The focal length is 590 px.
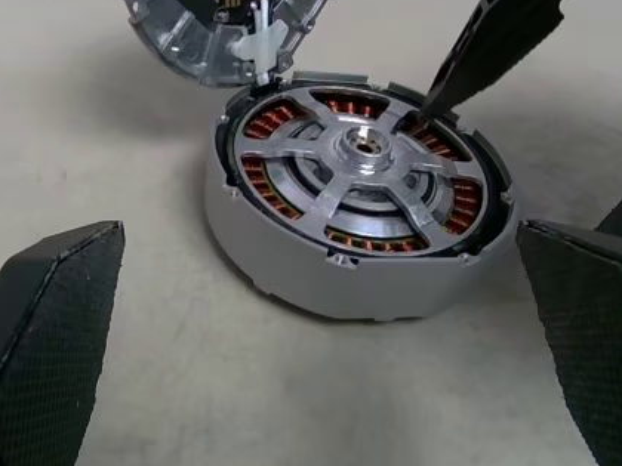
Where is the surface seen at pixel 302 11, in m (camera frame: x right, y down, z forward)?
(-0.002, -0.057, 0.146)

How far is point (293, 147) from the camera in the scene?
132 mm

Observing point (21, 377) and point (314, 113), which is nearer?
point (21, 377)

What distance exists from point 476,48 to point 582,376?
0.316ft

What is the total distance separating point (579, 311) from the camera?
0.282 ft

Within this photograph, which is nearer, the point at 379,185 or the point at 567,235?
the point at 567,235

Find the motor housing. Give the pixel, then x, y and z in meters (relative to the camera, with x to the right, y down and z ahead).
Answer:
(353, 209), at (0.009, -0.005, 0.125)

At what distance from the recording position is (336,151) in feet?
0.436

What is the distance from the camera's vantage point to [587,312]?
0.084m

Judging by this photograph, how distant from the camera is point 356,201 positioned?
126mm

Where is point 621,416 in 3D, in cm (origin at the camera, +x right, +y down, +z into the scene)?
(3.9, 2.3, 7.7)

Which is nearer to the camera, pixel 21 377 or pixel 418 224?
pixel 21 377

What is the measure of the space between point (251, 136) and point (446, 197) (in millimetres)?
47

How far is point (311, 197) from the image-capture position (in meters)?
0.127

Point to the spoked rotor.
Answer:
[362, 163]

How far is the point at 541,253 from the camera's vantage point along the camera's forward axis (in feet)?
0.316

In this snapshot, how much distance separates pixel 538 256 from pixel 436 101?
6.5 cm

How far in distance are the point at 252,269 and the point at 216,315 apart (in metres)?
0.012

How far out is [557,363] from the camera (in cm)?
9.2
